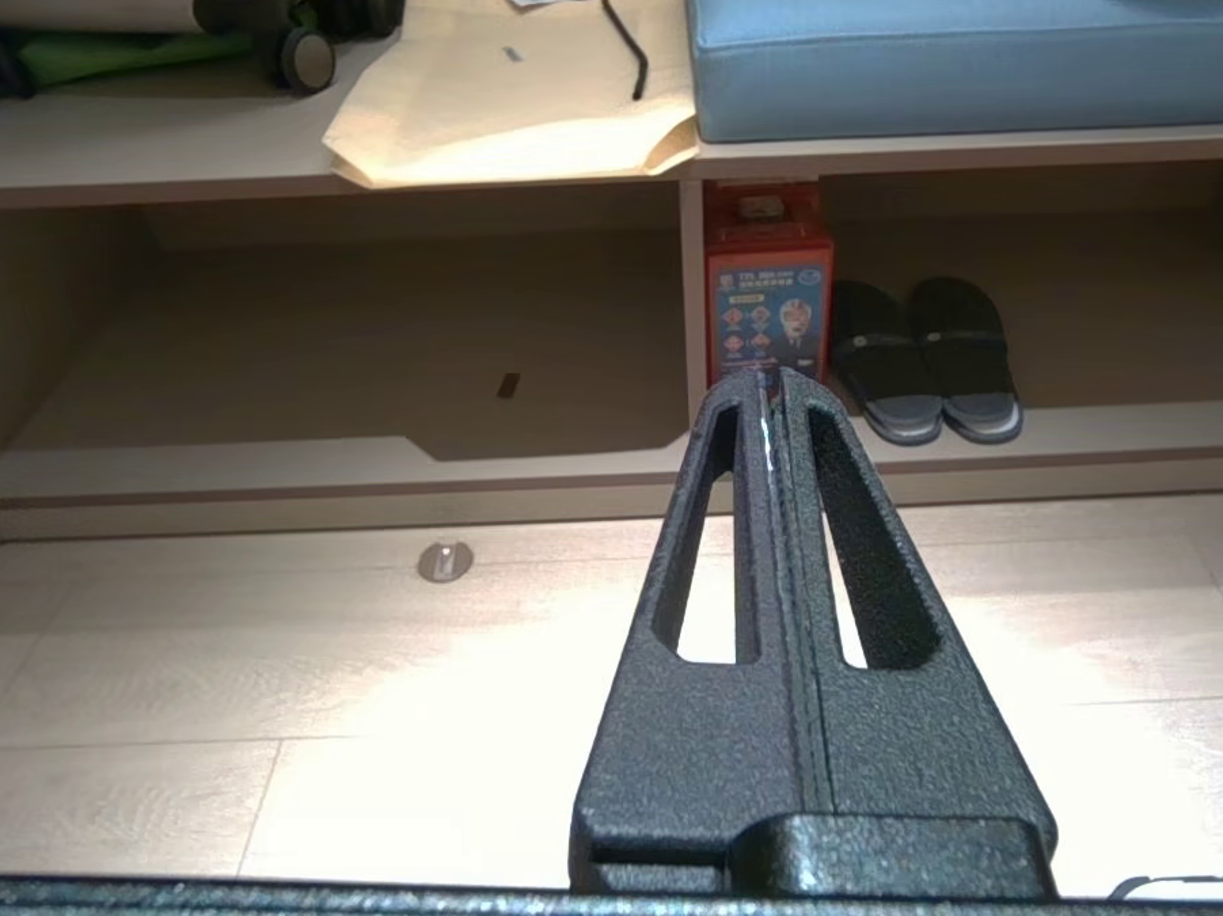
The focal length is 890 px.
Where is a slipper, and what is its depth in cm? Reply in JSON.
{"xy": [878, 364], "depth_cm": 100.2}
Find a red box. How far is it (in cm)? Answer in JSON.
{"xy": [770, 246], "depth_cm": 89.4}
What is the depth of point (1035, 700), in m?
0.808
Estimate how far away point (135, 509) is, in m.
0.952
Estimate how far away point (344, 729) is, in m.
0.811
